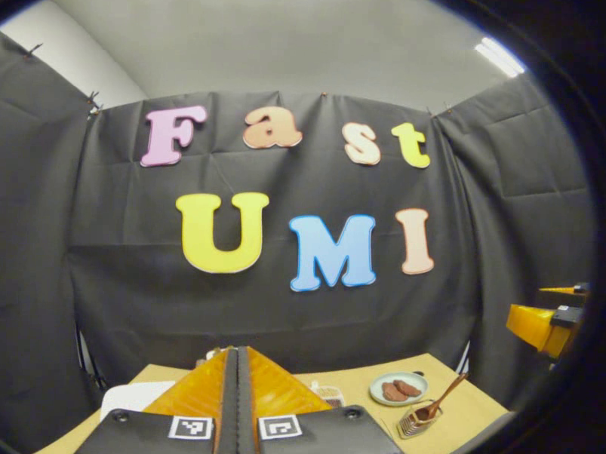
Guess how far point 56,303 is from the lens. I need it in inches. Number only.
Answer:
20.6
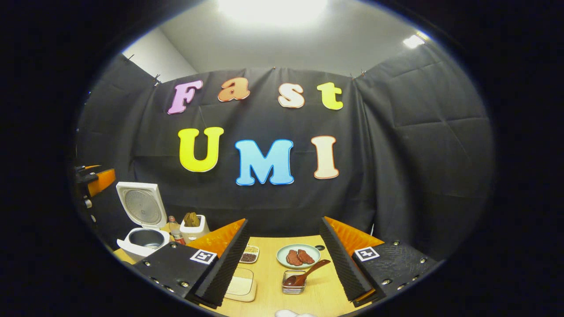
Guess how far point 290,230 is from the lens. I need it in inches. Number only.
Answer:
32.2
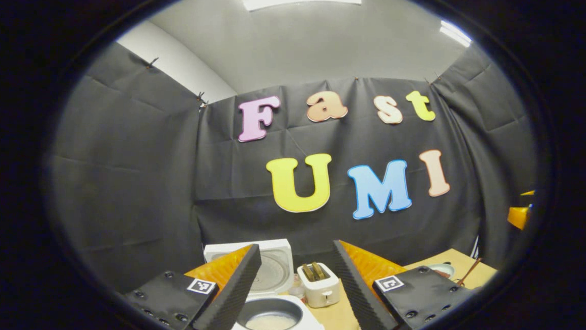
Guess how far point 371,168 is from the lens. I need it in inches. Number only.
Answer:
32.8
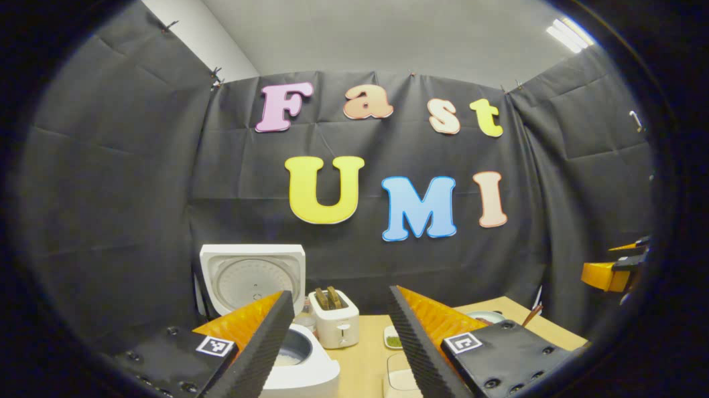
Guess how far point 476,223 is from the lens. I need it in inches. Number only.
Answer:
38.0
